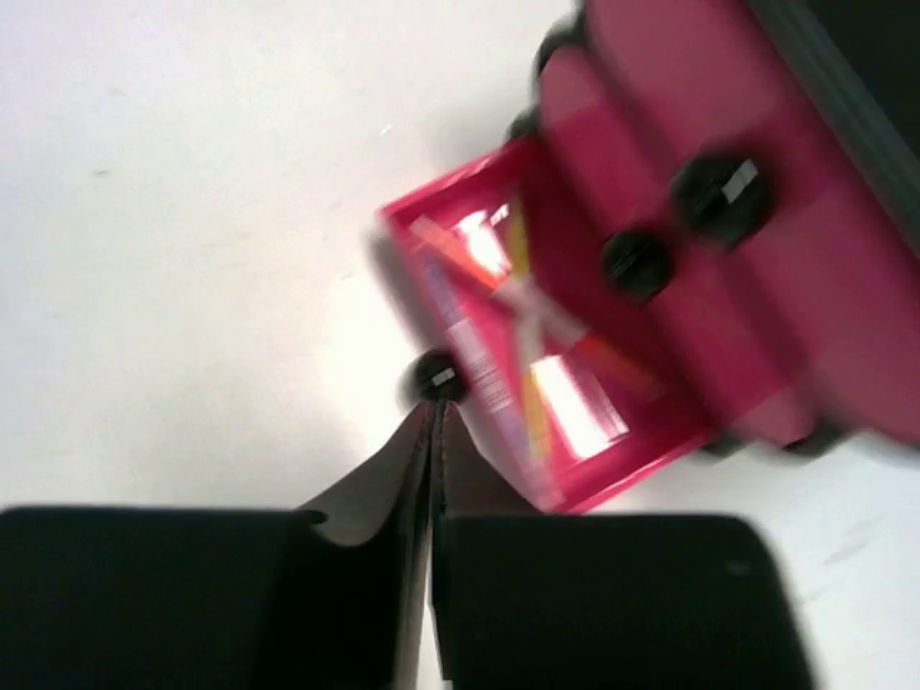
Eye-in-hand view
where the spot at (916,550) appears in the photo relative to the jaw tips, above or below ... below
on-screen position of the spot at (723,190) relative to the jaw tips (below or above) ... above
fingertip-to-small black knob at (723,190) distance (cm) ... 10.2
